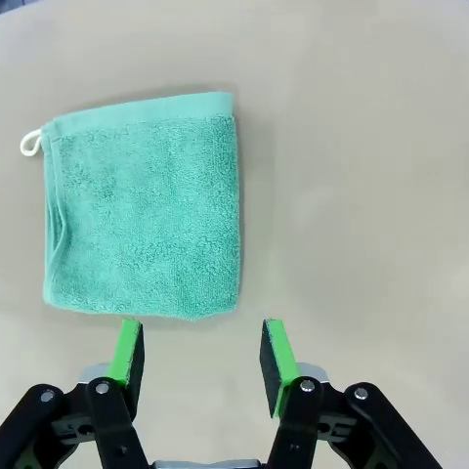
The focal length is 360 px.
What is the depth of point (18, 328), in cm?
36.4
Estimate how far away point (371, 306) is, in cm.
27.9
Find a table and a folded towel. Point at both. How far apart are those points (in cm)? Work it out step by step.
Table: pixel (368, 177), depth ≈ 26.0 cm
Folded towel: pixel (141, 232), depth ≈ 30.3 cm
Difference across the image ≈ 19.2 cm
Depth difference = 30.3 - 26.0 = 4.3 cm
Straight-line distance = sqrt(difference across the image^2 + depth difference^2) = sqrt(19.2^2 + 4.3^2) = 19.7 cm
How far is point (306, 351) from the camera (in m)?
0.299
